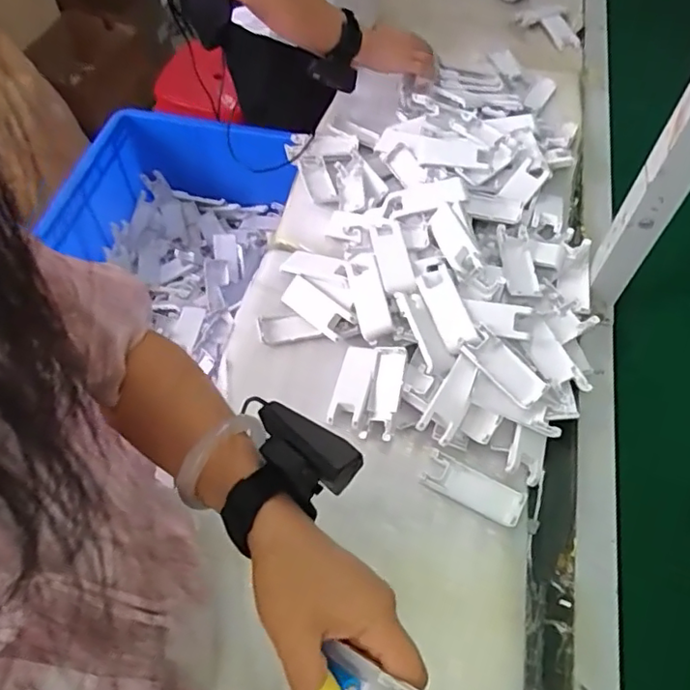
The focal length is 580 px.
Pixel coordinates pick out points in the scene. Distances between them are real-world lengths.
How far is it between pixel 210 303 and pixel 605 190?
0.615 metres

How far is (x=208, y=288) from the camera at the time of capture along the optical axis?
95.2cm

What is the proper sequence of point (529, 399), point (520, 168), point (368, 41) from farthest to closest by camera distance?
point (368, 41) > point (520, 168) > point (529, 399)

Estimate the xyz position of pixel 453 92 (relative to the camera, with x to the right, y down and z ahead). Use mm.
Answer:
(169, -394, 897)

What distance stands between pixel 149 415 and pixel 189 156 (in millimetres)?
718

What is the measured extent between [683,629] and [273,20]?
0.981 meters

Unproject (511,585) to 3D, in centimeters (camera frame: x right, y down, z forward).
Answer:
(15.9, 22.9, 55.0)

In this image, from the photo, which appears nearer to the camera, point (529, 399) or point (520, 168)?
point (529, 399)

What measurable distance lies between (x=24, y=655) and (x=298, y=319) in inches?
18.90

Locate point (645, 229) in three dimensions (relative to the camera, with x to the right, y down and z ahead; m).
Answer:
(0.322, -0.124, 0.617)

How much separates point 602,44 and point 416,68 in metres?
0.484

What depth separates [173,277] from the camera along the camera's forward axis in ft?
3.195

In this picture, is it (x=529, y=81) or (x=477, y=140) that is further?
(x=529, y=81)

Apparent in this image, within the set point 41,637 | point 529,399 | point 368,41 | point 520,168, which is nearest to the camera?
point 41,637

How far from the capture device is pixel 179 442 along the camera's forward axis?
0.394 metres

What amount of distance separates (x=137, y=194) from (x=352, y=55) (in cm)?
45.1

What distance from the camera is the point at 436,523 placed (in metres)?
0.584

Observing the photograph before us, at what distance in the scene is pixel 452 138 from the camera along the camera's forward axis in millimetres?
821

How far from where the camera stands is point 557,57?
99.3 centimetres

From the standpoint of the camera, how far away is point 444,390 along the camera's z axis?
0.624 metres

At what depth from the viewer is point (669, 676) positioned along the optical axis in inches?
27.34

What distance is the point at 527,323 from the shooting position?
659 millimetres

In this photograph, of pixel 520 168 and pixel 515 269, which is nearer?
pixel 515 269
